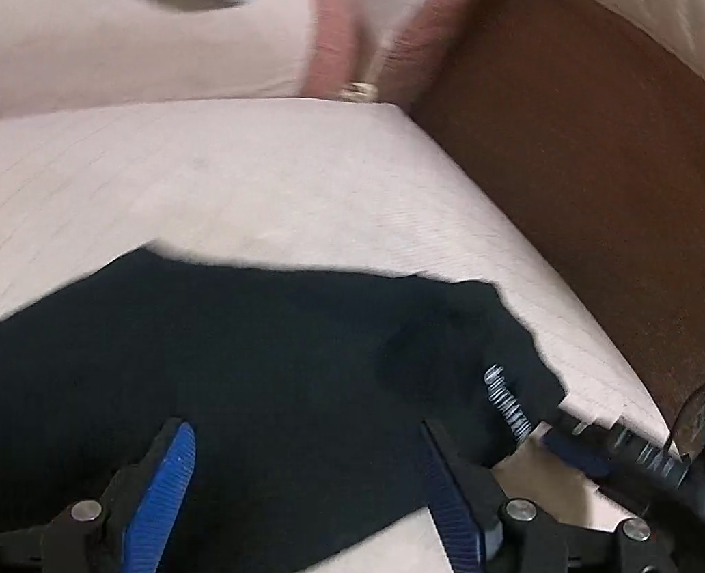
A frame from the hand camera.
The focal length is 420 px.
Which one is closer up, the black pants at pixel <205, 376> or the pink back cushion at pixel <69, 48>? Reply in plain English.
Pretty sure it's the black pants.
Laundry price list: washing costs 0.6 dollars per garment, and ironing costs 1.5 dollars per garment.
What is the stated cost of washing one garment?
0.6 dollars
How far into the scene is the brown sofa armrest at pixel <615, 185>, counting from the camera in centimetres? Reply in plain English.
The camera is 48.3 centimetres from the brown sofa armrest at pixel <615, 185>.
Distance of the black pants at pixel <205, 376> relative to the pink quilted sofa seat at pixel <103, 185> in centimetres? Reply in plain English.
Around 21.3 centimetres, point to point.
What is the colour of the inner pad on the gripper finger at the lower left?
The inner pad is blue.
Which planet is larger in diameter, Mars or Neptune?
Neptune is larger in diameter than Mars.
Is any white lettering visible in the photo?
Yes, white lettering is visible.
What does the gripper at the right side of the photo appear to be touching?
A black cloth garment
